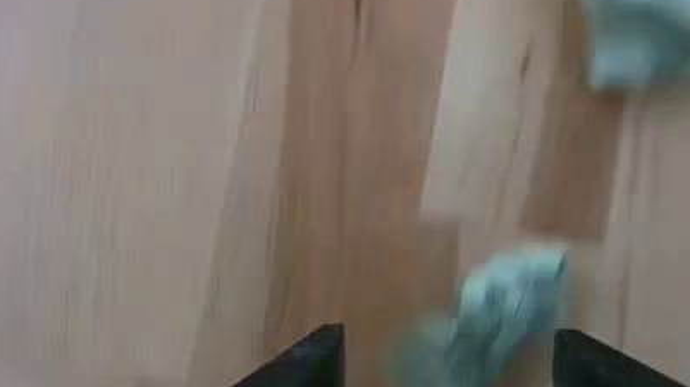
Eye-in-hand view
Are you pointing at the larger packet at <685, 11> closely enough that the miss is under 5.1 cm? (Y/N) N.
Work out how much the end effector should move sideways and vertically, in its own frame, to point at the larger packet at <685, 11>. Right by 4.5 cm, up by 6.5 cm.
